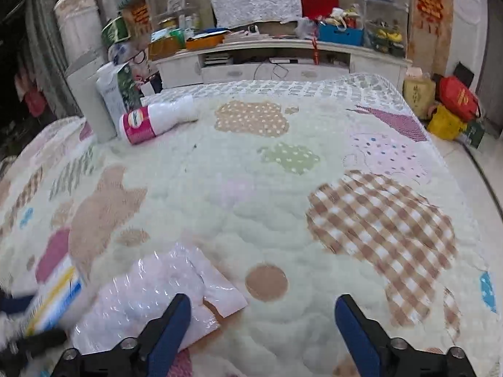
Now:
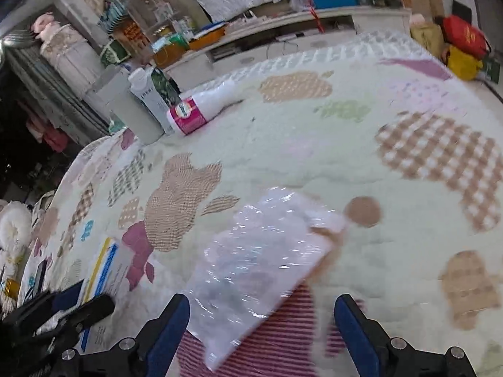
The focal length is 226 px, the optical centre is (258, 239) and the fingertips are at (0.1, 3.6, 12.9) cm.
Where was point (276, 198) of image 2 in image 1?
[179, 253]
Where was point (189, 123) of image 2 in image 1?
[138, 133]
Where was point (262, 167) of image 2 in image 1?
[181, 206]
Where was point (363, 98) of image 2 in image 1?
[317, 146]
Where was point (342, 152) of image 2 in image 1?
[266, 206]
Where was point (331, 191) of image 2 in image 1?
[239, 251]
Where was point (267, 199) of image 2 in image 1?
[171, 251]
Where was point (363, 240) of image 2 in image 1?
[255, 316]
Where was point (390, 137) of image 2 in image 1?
[327, 198]
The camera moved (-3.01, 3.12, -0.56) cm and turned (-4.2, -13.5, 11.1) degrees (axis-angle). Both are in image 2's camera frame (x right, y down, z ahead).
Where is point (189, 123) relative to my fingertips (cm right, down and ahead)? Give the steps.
Match in image 1: (138, 133)
Lens distortion: too large to triangulate
Depth by eye ≈ 27.6 cm
Right of the camera ≈ -9.6 cm
Down from the camera ≈ -16.3 cm
Offset = (right, down, depth) − fingertips = (-9.6, -16.3, 27.6) − (0.1, 3.6, 12.9) = (-9.7, -19.9, 14.7) cm
If I closed now, would that point be between the fingertips? no
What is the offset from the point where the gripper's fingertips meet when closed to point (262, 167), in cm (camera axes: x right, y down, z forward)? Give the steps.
Match in image 1: (181, 206)
Lens distortion: small
Without the rotation = (181, 206) rotated by (4.2, 13.5, -11.1) degrees = (230, 201)
Parallax in y = 201 − 167 = 34 px
Pixels from centre = 201 − 239 = -38 px
Depth = (focal length × move down − pixels from centre × move ahead) / parallax = (226 × 3.12 − (-38) × (-0.56)) / 34 = (705.12 − 21.28) / 34 = 683.84 / 34 = 20.1 cm
Right of the camera ≈ 0.4 cm
Down from the camera ≈ -6.7 cm
Offset = (right, down, depth) − fingertips = (0.4, -6.7, 20.1) − (0.1, 3.6, 12.9) = (0.3, -10.3, 7.2) cm
If I closed now, would that point be between the fingertips? no
